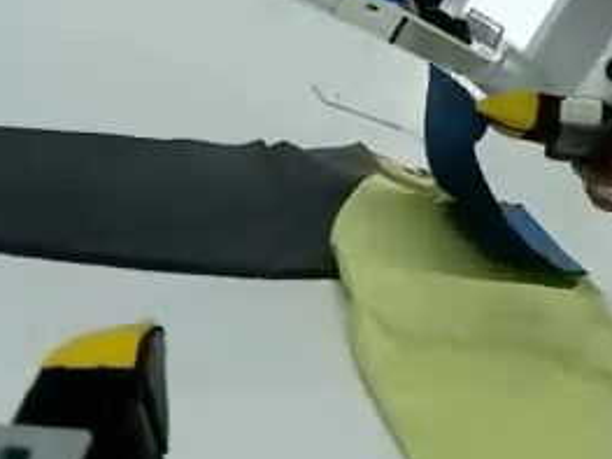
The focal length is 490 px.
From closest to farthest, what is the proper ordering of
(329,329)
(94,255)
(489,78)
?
(94,255) → (329,329) → (489,78)

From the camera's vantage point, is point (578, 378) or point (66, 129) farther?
point (578, 378)

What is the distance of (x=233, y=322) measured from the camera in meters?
0.251

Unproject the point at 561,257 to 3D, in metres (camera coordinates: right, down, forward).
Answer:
(0.286, 0.041, 0.504)

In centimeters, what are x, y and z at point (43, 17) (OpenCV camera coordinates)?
(-26.4, -18.0, 39.1)

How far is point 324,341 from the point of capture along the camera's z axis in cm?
26.9

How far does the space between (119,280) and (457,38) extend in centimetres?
301.9

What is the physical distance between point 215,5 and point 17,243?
0.607 metres

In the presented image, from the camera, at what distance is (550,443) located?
0.260m

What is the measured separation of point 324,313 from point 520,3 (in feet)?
18.181

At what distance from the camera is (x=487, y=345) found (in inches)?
12.53

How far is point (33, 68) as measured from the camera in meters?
0.325

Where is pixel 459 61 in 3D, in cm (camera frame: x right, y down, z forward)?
(96.5, -105.8, 286.9)

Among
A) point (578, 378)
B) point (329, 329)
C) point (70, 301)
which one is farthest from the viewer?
point (578, 378)

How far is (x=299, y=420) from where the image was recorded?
0.714ft

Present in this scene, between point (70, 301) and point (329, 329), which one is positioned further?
point (329, 329)

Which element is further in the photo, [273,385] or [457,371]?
[457,371]

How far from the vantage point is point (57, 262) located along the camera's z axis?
0.219m

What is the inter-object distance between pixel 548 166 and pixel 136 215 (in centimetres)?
88.1

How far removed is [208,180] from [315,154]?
0.138m

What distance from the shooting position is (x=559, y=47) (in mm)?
3875

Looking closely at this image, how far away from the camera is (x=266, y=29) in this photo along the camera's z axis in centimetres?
73.5

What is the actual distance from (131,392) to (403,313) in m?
0.239
